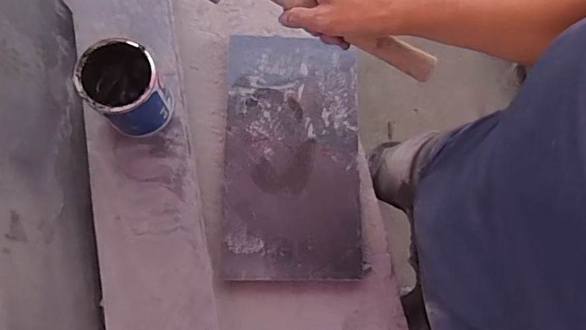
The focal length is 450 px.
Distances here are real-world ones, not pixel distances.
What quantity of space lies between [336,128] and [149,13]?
0.36 meters

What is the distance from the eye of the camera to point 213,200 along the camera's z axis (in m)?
0.76

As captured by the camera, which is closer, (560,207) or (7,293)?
(560,207)

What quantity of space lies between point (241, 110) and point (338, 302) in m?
0.35

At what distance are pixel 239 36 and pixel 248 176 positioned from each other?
246mm

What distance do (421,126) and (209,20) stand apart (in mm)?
1003

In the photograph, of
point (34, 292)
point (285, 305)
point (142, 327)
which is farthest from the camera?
point (285, 305)

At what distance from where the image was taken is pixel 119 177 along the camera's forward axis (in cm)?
67.8

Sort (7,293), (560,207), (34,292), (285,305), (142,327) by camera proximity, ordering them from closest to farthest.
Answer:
1. (560,207)
2. (7,293)
3. (34,292)
4. (142,327)
5. (285,305)

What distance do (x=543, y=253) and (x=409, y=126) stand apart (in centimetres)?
139.4

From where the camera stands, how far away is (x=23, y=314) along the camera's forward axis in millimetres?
486

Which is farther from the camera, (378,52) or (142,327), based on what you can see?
(142,327)

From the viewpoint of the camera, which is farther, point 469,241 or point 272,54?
point 272,54

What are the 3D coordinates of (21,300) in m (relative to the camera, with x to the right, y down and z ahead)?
(-0.290, 0.144, 0.488)

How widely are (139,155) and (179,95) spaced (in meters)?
0.11

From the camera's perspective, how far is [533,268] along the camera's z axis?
0.27m

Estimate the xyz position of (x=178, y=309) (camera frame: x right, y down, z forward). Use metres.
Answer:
(-0.162, 0.203, 0.642)

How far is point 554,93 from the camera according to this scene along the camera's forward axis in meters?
0.25

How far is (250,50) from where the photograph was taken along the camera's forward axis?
78.4 centimetres

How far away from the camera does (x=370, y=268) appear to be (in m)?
0.73

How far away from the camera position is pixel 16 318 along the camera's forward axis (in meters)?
0.47

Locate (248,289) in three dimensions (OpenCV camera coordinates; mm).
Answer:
(-69, 194, 715)

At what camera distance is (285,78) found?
780 millimetres
